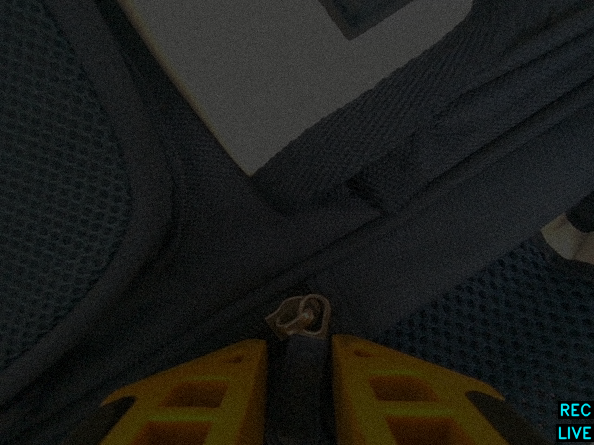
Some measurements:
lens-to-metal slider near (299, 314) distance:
0.09 m
